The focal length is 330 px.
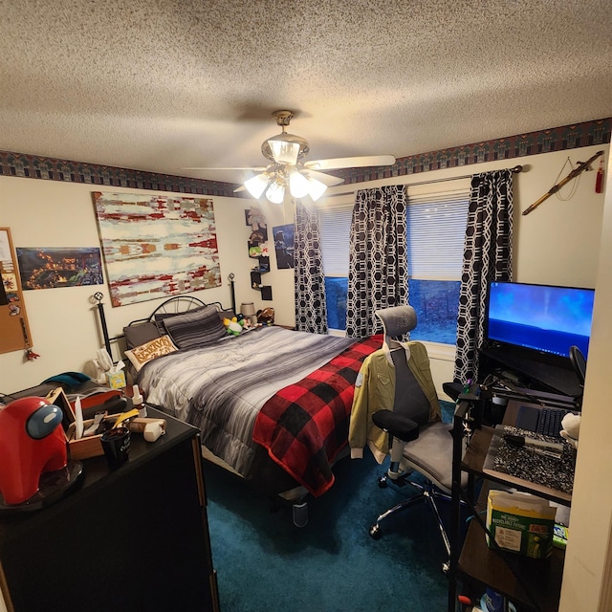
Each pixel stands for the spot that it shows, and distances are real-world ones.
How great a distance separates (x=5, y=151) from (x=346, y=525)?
3792 mm

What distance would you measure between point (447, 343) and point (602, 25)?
9.17 feet

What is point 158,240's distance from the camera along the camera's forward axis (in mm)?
3688

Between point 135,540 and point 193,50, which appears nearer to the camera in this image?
point 135,540

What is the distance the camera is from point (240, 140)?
2615 millimetres

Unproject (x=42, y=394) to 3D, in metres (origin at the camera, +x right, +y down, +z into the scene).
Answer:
(-1.32, 0.44, 1.65)

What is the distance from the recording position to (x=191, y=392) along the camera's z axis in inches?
99.1

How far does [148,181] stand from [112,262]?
99 cm

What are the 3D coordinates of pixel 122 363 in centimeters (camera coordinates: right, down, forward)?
(-178, 56, 319)

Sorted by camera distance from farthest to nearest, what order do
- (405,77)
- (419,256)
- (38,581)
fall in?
1. (419,256)
2. (405,77)
3. (38,581)

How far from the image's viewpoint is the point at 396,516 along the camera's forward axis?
2107mm

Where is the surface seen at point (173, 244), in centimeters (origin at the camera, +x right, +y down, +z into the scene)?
(-154, -72, 382)

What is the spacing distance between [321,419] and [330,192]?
2.85 m

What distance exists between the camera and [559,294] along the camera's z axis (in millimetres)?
2393

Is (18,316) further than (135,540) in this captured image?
Yes

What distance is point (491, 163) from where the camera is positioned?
303cm

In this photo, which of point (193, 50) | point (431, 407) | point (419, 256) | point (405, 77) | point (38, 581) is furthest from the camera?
point (419, 256)

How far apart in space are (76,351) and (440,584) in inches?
133

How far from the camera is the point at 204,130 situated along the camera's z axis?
238 centimetres

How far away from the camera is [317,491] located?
1938 mm

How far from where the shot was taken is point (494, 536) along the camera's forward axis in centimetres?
109

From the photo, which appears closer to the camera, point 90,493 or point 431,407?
point 90,493

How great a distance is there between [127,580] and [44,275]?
2764 millimetres
